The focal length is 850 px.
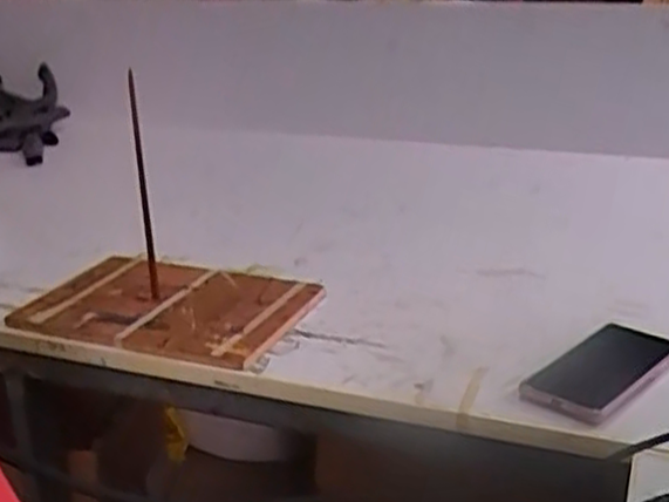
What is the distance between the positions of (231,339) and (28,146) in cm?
94.9

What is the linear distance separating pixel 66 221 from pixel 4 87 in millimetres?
615

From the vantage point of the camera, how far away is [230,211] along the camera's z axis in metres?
1.222

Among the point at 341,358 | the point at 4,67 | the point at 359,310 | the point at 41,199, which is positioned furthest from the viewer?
the point at 4,67

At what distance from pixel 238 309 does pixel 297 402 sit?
15.2cm

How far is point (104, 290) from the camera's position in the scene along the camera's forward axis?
0.931 m

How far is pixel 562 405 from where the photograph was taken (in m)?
0.683

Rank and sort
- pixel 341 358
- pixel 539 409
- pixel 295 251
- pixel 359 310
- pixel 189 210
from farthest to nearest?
pixel 189 210 → pixel 295 251 → pixel 359 310 → pixel 341 358 → pixel 539 409

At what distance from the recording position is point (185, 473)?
5.458ft

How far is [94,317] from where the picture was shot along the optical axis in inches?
34.18

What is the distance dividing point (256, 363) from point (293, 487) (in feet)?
2.806

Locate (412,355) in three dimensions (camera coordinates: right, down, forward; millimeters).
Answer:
(74, 98, 795)

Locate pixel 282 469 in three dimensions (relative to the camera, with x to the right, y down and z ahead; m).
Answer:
(-0.095, 0.402, 1.565)

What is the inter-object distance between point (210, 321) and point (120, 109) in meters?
1.066

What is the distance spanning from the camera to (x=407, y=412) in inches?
28.74

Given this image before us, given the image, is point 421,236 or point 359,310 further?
point 421,236

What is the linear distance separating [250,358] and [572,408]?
0.290m

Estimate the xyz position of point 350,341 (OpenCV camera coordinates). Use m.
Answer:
(0.016, 0.088, 0.824)

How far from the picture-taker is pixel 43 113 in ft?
6.234

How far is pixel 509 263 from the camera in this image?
1.033 metres

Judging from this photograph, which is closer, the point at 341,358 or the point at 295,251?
the point at 341,358

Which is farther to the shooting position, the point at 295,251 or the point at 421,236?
the point at 421,236

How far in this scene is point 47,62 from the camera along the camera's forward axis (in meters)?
1.926
